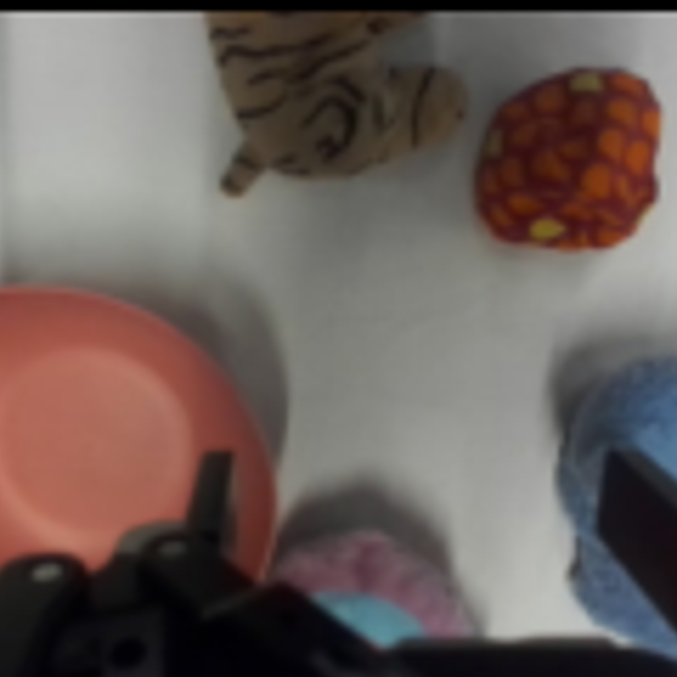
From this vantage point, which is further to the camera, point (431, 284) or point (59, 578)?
point (431, 284)

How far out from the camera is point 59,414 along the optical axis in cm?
30.5

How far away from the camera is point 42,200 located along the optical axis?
29.0cm

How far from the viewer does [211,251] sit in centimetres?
29.9

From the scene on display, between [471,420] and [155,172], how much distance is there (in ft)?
0.595

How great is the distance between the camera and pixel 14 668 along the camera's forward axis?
0.079m

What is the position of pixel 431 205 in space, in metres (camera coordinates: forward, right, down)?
(0.301, 0.040, -0.057)

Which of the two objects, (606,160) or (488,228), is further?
(488,228)

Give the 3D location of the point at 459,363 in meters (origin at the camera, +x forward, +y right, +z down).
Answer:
(0.318, 0.055, 0.012)

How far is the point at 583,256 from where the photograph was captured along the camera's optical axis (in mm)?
310

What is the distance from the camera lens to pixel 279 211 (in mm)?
297

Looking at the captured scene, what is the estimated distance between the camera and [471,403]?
0.323 meters

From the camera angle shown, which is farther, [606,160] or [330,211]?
[330,211]

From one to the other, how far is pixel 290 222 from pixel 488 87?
0.098 metres

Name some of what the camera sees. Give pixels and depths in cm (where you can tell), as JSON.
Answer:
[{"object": "red ball", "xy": [572, 160], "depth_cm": 25.0}, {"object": "striped plush", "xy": [324, 98], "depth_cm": 22.3}, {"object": "fuzzy toy", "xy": [662, 454]}, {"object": "pink bowl", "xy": [36, 454], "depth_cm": 30.8}]

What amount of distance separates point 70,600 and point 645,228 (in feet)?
0.946

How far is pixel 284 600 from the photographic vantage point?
86 mm

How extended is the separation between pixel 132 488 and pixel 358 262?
14.9 centimetres
